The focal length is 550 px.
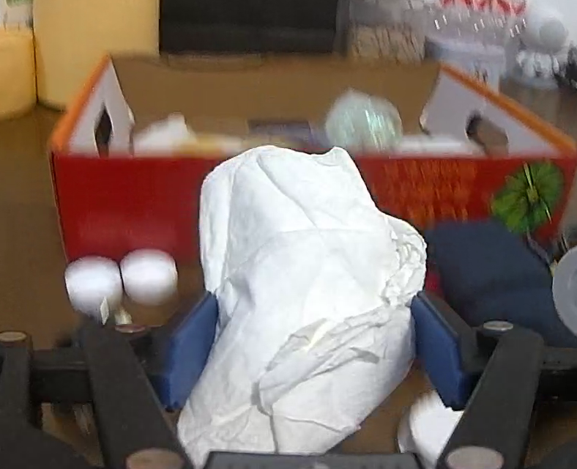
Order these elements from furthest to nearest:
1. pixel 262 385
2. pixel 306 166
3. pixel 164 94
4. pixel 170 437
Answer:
pixel 164 94, pixel 306 166, pixel 262 385, pixel 170 437

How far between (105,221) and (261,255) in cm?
16.5

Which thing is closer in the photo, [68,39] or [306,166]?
[306,166]

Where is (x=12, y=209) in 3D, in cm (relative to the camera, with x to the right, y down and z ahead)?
(-19.4, -1.3, 35.0)

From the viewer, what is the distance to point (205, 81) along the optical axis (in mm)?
482

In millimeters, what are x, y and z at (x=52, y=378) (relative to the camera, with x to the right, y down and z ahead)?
(-44, 28, 93)

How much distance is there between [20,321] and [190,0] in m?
0.498

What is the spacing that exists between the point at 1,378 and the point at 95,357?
0.059 ft

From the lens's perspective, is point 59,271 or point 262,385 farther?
point 59,271

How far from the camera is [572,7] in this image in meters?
0.796

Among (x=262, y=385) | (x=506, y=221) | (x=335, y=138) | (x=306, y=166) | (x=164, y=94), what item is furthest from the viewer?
(x=164, y=94)

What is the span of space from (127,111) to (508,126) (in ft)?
1.096

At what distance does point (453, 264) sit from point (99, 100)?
27.4 cm

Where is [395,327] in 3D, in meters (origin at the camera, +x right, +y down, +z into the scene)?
(0.028, 0.025, 0.141)

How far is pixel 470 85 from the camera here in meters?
0.464

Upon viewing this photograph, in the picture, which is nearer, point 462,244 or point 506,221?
point 462,244

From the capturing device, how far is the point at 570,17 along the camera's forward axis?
0.805 meters

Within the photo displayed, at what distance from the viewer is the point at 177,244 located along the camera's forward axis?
305 mm

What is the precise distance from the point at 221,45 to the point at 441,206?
17.19 inches

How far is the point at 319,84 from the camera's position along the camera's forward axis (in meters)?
0.503

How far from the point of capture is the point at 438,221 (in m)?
0.328

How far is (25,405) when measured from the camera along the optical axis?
0.248 feet

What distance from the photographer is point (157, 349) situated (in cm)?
10.9
